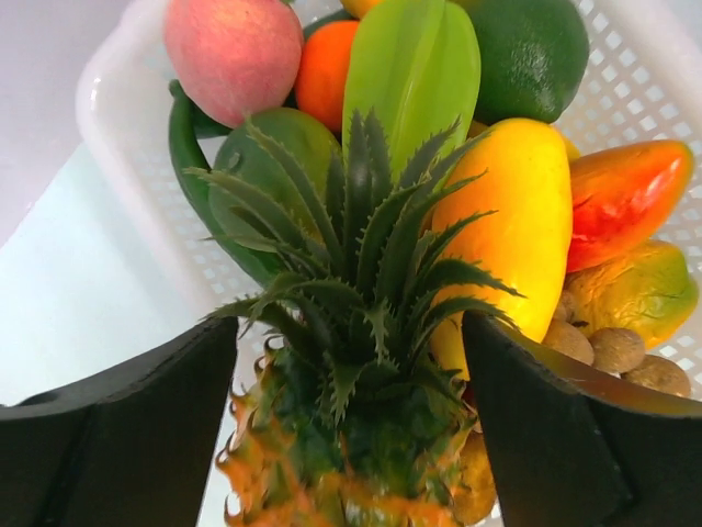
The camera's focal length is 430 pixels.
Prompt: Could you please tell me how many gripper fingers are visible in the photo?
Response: Two gripper fingers are visible.

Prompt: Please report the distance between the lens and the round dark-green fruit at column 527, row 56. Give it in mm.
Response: Roughly 187 millimetres from the viewpoint.

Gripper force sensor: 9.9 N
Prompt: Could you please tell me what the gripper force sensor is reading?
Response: 9.9 N

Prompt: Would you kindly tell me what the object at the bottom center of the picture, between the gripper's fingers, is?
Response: It is a pineapple with a spiky green crown.

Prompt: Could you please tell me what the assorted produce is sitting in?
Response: It is sitting in a white plastic basket with small holes in it.

